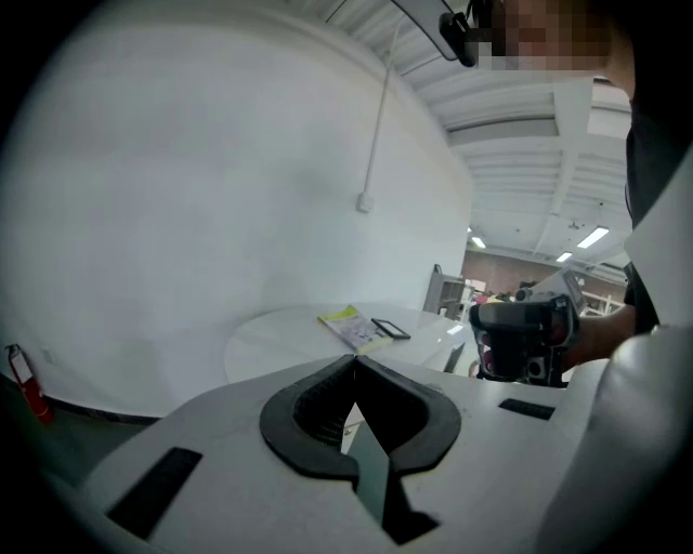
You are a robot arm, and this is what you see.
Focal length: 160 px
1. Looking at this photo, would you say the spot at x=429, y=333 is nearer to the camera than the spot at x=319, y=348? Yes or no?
no
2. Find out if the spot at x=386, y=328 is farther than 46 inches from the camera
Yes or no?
no
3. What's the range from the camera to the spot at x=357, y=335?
22.8 inches
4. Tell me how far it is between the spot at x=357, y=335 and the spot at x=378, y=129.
45.6 inches
